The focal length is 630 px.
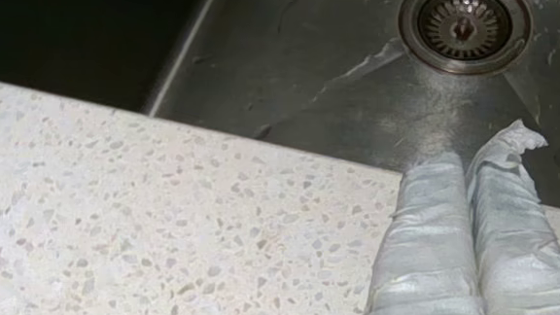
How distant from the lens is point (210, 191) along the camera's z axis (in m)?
0.251

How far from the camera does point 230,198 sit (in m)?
0.248

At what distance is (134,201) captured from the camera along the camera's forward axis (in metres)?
0.254

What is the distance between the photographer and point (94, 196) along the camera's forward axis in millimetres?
257

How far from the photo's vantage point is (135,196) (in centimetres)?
25.5

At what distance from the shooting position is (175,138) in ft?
0.874

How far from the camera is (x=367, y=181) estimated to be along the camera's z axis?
0.791ft

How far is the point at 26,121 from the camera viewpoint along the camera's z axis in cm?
28.1

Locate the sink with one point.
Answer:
(325, 8)

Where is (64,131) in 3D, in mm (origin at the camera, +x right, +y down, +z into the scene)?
(-84, -9, 276)
